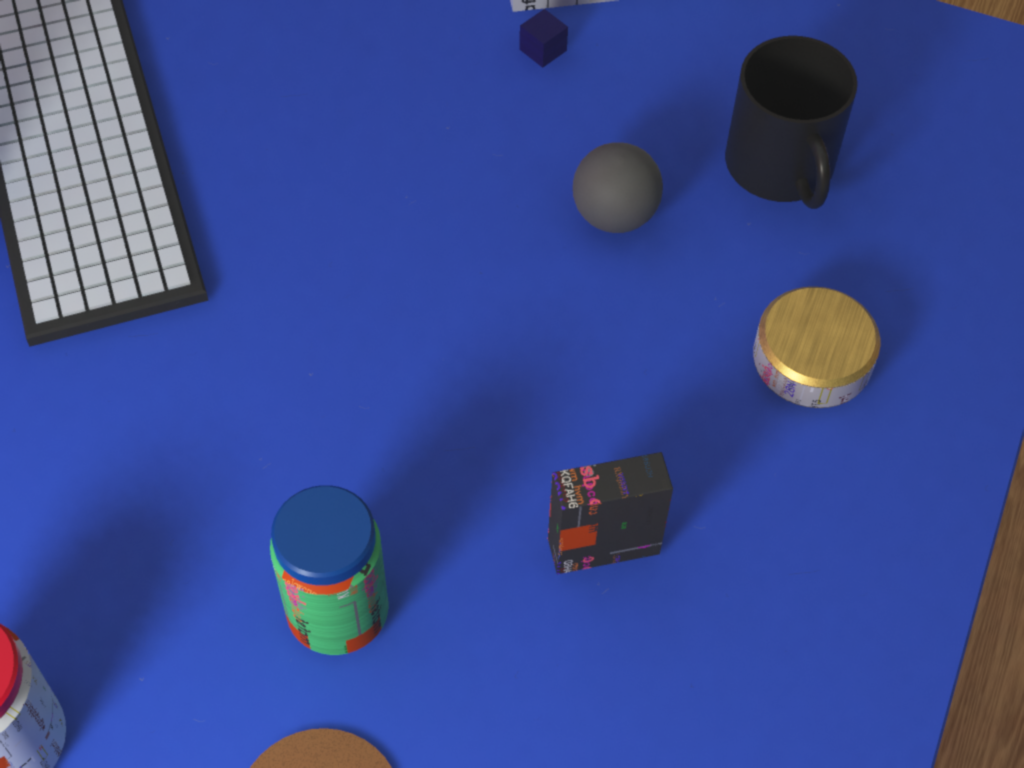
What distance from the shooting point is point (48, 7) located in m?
1.316

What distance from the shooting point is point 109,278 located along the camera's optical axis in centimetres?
117.9

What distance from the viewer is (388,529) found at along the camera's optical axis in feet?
3.578

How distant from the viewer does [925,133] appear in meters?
1.280

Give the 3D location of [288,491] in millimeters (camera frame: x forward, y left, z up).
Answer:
(1105, 151, -73)

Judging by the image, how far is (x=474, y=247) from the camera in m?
1.216

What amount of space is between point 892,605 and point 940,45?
50.7 cm

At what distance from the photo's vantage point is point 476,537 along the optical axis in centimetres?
108.8

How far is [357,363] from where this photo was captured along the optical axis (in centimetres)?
116.0

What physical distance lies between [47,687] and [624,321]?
0.472m

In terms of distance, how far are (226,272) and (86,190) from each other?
5.00 inches

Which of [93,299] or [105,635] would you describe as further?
[93,299]

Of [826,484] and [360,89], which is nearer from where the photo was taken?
[826,484]

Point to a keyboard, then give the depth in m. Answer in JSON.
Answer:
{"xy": [85, 174], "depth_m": 1.226}

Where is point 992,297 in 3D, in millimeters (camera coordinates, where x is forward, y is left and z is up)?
(1198, -353, 64)

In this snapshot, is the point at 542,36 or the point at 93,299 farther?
the point at 542,36

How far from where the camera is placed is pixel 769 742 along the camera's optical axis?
40.00 inches

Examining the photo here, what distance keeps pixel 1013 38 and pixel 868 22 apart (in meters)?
0.118

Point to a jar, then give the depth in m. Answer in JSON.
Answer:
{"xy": [329, 569], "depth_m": 0.946}
